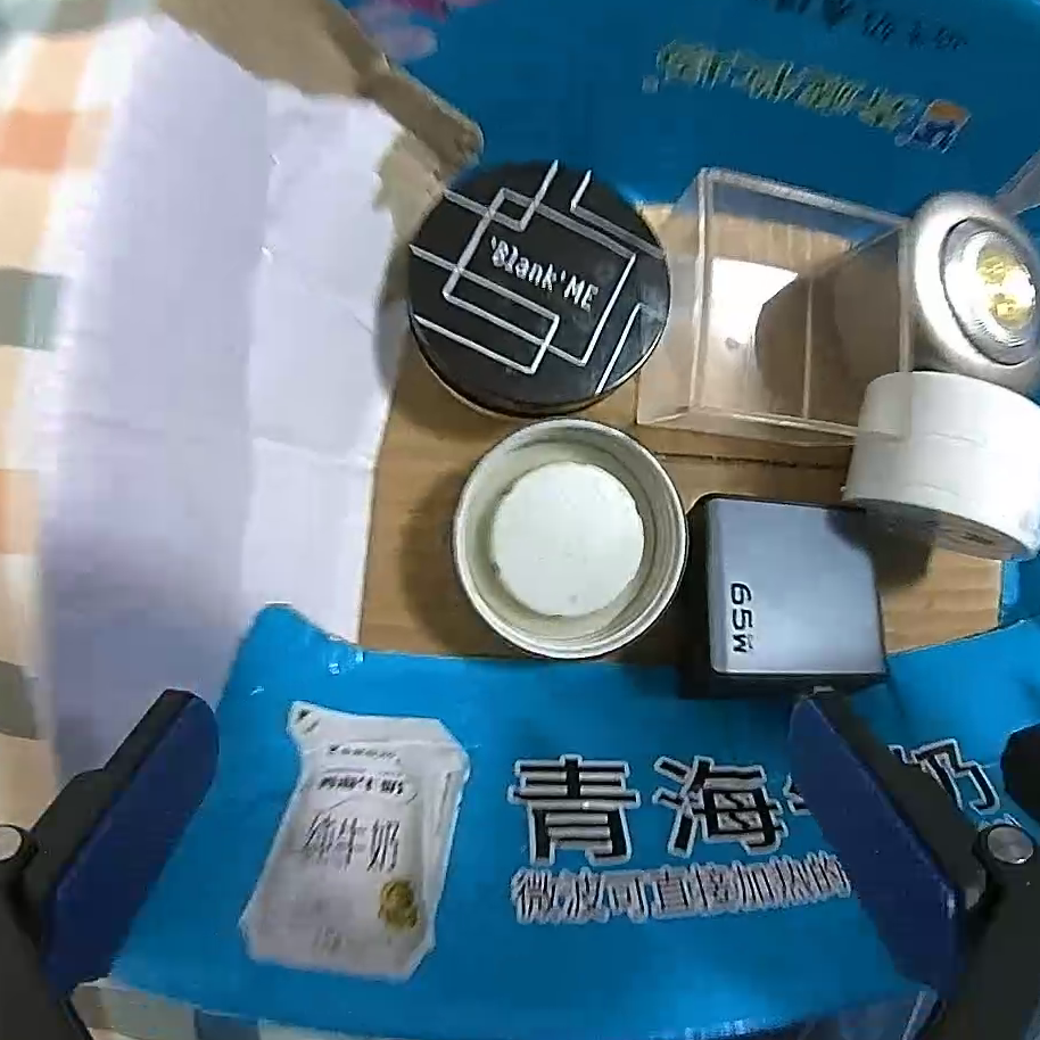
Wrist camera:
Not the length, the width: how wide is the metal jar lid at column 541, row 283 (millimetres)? For the metal jar lid at column 541, row 283, the width is 73 millimetres.
